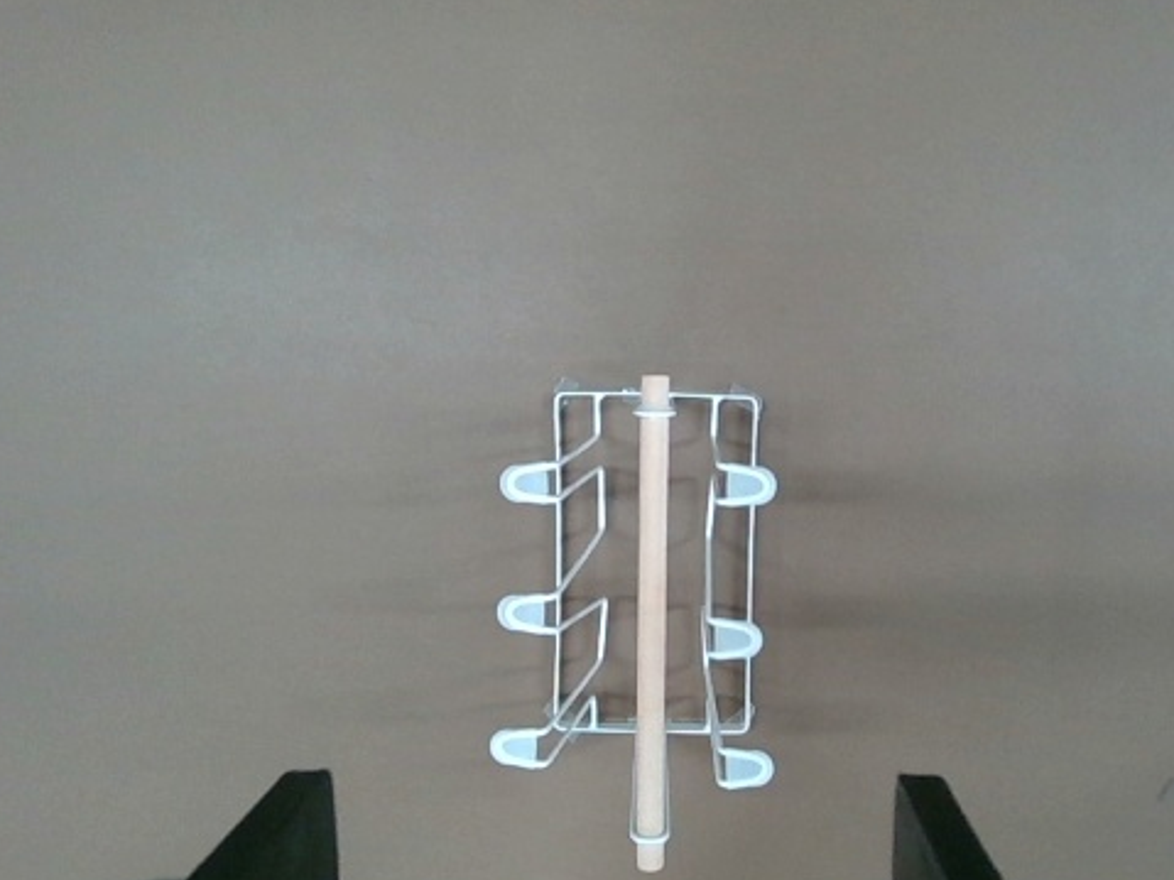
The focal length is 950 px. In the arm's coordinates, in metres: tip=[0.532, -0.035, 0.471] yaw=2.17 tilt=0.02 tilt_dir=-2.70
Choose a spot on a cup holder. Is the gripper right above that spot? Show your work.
Cup holder: at (645, 606)
Going straight down, the gripper lands at: (652, 559)
Offset right in the picture ≈ -0.004 m
Offset up in the picture ≈ -0.024 m
Picture right, in the arm's axes = (cos(yaw), sin(yaw)) = (cos(2.17), sin(2.17)) = (-0.564, 0.826)
Picture up, in the arm's axes = (-sin(yaw), cos(yaw)) = (-0.826, -0.564)
Move = offset right * picture right + offset up * picture up = -0.004 * (-0.564, 0.826) + (-0.024) * (-0.826, -0.564) = (0.022, 0.010) m
New position = tip + move = (0.532, -0.035) + (0.022, 0.010) = (0.554, -0.025) m
Distance to move = sqrt(0.022^2 + 0.010^2) = 0.024 m
Lined up (within 0.02 m)? 0.024 >= 0.02, so no
